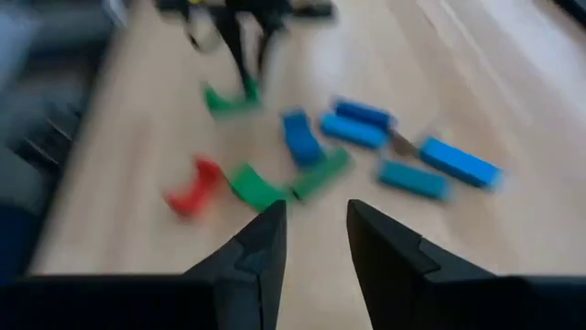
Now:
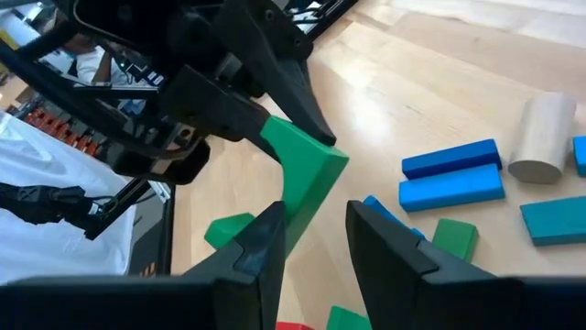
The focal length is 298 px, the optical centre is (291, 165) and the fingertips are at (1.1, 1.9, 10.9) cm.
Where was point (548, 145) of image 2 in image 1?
[416, 133]
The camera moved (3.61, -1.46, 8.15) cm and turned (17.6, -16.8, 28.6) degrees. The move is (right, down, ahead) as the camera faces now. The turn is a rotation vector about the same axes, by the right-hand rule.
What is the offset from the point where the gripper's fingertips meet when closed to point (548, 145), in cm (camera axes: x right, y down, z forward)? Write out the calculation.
In image 1: (416, 133)
Lens distortion: small, but the parallax is too slight for a reliable depth
Estimated depth ≈ 19.8 cm
Right of the camera ≈ 17.4 cm
Down from the camera ≈ -1.4 cm
From the fingertips = (right, down, depth) - fingertips = (17.4, -1.4, 19.8) - (1.1, 1.9, 10.9) = (16.3, -3.3, 8.9) cm
Between the fingers? no
